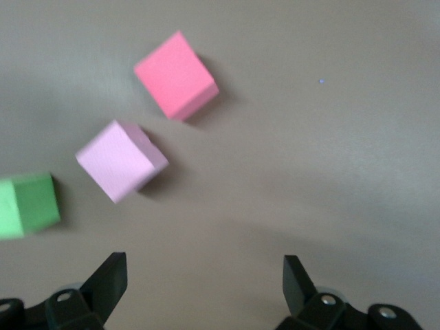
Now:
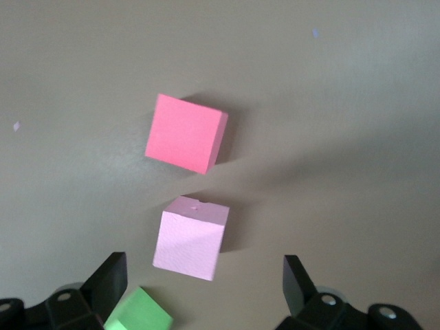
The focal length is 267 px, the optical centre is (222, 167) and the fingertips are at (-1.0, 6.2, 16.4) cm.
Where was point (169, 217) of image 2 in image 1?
[116, 130]
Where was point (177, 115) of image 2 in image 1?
[179, 57]
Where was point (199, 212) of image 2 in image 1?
[143, 145]
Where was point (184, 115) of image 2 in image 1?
[185, 61]
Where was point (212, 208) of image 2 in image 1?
[155, 151]
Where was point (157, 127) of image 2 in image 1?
[157, 54]
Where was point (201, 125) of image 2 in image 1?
[192, 80]
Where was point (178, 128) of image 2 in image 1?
[173, 68]
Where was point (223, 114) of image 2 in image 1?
[214, 86]
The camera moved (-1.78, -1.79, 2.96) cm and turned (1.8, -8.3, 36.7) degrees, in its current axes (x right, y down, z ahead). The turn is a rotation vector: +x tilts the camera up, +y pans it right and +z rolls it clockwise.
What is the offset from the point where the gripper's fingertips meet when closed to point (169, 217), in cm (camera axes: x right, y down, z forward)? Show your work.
Match in image 1: (116, 130)
Lens distortion: small
Corrected for the turn = (116, 130) rotated by (-1.8, 8.3, -36.7) degrees = (158, 195)
Disparity in y = 195 - 217 = -22 px
Pixels from centre = 195 - 167 = 28 px
Depth = (focal length * move down - pixels from centre * move ahead) / disparity = (267 * (-1.79) - 28 * 2.96) / (-22) = (-477.93 - 82.88) / (-22) = -560.81 / (-22) = 25.5 cm
Right of the camera = (x - centre x) * depth / focal length = (169 - 222) * 25.5 / 267 = -5.1 cm
Down from the camera = (y - centre y) * depth / focal length = (217 - 167) * 25.5 / 267 = 4.8 cm
Offset = (right, down, depth) - fingertips = (-5.1, 4.8, 25.5) - (-1.0, 6.2, 16.4) = (-4.1, -1.4, 9.1) cm
Between the fingers? no
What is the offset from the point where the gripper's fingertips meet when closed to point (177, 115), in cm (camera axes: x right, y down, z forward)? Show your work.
Match in image 1: (179, 57)
Lens distortion: small
Corrected for the turn = (179, 57) rotated by (-1.8, 8.3, -36.7) degrees = (164, 103)
Disparity in x = 164 - 177 = -13 px
Pixels from centre = 164 - 222 = -58 px
Depth = (focal length * move right - pixels from centre * move ahead) / disparity = (267 * (-1.78) - (-58) * 2.96) / (-13) = (-475.26 - (-171.68)) / (-13) = -303.58 / (-13) = 23.4 cm
Right of the camera = (x - centre x) * depth / focal length = (177 - 222) * 23.4 / 267 = -3.9 cm
Down from the camera = (y - centre y) * depth / focal length = (115 - 167) * 23.4 / 267 = -4.6 cm
Offset = (right, down, depth) - fingertips = (-3.9, -4.6, 23.4) - (-1.0, 6.2, 16.4) = (-2.9, -10.8, 7.0) cm
Between the fingers? no
